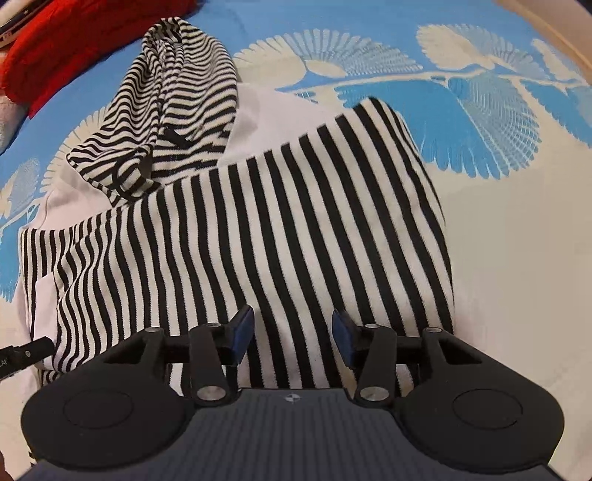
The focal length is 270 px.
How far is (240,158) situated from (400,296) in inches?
6.96

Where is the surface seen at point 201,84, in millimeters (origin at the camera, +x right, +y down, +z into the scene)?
(-117, -208, 295)

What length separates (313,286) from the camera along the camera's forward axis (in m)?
0.180

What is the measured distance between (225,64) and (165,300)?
10.92 inches

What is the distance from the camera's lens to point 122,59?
0.419 m

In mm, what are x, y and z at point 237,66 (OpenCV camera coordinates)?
(-75, -246, 311)

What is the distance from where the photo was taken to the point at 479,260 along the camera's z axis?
17.8 centimetres

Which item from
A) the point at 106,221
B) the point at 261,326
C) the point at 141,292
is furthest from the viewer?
the point at 106,221

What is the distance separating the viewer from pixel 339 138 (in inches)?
7.36

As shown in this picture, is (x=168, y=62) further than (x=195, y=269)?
Yes

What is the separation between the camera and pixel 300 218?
7.59 inches

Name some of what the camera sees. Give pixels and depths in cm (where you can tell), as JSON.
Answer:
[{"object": "red garment", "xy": [74, 41]}, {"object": "striped hoodie", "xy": [259, 237], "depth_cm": 19.6}]

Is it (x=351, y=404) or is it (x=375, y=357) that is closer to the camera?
(x=351, y=404)

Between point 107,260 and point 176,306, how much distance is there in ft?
0.269

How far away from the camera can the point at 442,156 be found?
21.6cm

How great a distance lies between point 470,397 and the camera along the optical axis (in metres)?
0.049

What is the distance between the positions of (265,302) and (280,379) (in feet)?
0.173

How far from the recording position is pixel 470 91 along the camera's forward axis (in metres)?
0.243
